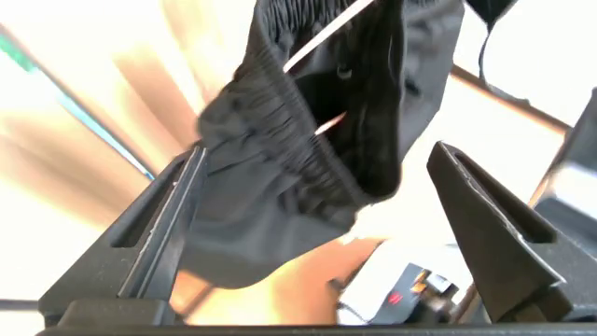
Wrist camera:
Q1. So how far away from us is the surface at (64, 17) in this picture? In cm, please. No need to be exact.
A1. It's about 55 cm away.

Q2. Let me know the depth of the surface at (184, 77). In cm, please. No need to be exact.
A2. Around 89 cm.

Q3. How far away does the surface at (125, 162) sit from the point where this was shot? In cm, please. No need to be exact.
A3. Maybe 82 cm.

Q4. Give me the depth of the surface at (150, 25). In cm, please. No need to be exact.
A4. Roughly 68 cm from the viewpoint.

Q5. How far is the surface at (162, 61) away from the surface at (64, 17)? In cm, please. No need to be exact.
A5. The distance is about 21 cm.

Q6. How far away does the surface at (162, 61) sit from the point where this was shot? In cm, please. No need to be exact.
A6. Looks like 74 cm.

Q7. Estimate the camera's range to the surface at (314, 272). In cm, please. No need to be exact.
A7. I'd say 123 cm.

